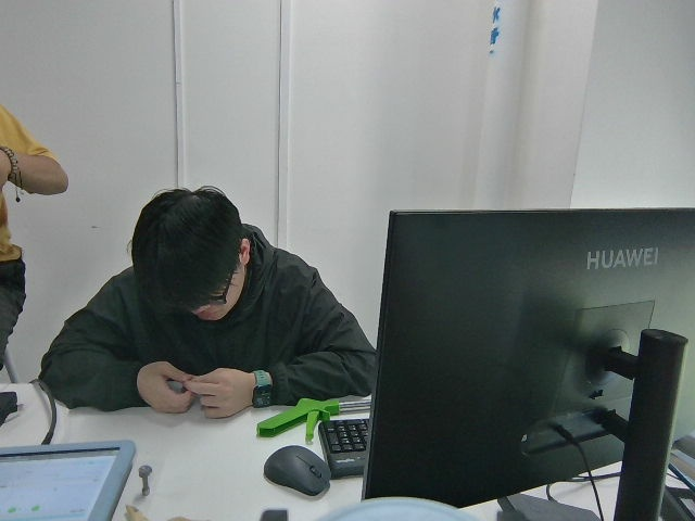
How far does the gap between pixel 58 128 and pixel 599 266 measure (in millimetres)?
2152

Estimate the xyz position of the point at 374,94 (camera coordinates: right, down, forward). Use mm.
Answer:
(109, -709, 2171)

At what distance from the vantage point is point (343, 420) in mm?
896

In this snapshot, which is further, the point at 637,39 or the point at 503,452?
the point at 637,39

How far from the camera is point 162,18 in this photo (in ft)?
6.566

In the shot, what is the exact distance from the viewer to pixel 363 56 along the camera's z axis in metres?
2.129

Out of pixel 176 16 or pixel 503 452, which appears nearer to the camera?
pixel 503 452

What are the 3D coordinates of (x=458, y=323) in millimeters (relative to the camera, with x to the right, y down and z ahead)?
(101, 60, 460)

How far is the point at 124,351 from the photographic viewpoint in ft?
3.420

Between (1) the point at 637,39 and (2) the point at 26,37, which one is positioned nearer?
(1) the point at 637,39

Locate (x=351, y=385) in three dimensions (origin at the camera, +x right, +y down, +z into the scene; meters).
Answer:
(0.005, 0.251, 0.993)

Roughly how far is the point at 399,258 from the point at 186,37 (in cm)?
196.7

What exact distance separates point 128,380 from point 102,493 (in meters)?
0.285

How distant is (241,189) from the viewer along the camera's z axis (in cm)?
218.3

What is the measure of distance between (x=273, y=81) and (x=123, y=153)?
69.0 cm

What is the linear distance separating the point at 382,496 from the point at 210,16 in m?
2.038

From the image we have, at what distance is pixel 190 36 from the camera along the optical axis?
202.8cm

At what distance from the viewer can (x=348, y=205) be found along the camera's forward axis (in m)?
2.260

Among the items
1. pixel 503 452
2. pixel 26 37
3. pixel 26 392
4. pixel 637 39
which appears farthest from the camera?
pixel 26 37

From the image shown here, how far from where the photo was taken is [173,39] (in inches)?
79.53

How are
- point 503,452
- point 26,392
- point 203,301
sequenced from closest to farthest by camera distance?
point 503,452 < point 203,301 < point 26,392

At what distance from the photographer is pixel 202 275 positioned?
2.937ft

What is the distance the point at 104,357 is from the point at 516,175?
5.231ft
